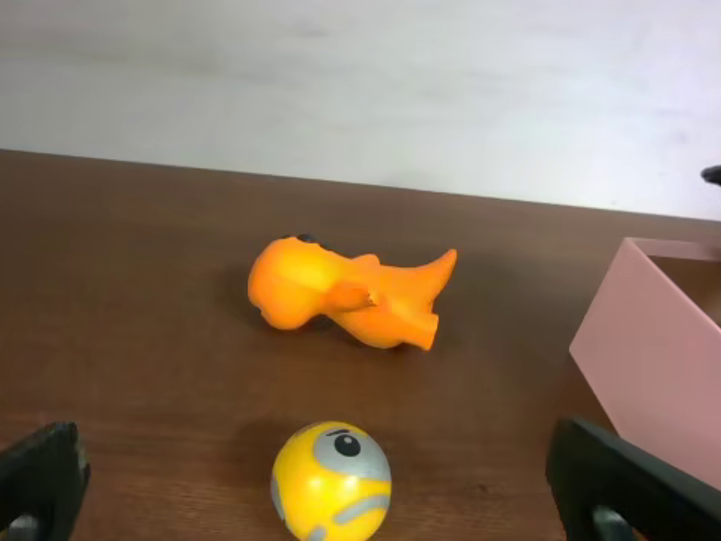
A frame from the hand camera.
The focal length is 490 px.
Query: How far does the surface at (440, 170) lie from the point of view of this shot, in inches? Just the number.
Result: 24
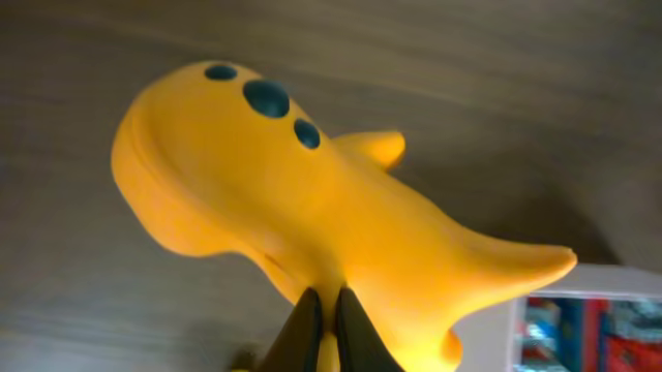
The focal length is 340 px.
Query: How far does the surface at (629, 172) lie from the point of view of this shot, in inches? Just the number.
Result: 13
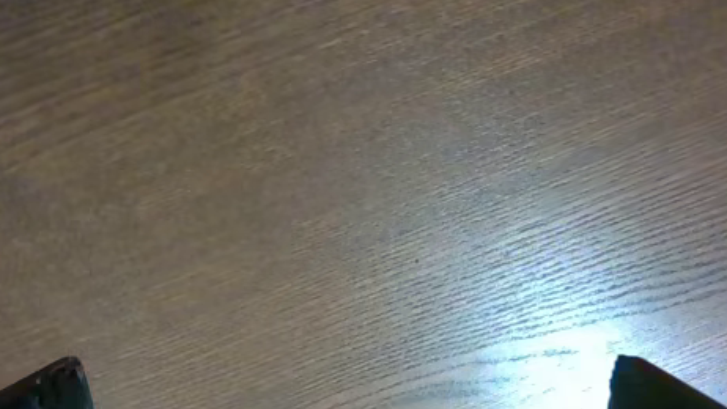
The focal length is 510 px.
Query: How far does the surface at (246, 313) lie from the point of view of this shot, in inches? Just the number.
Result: 8
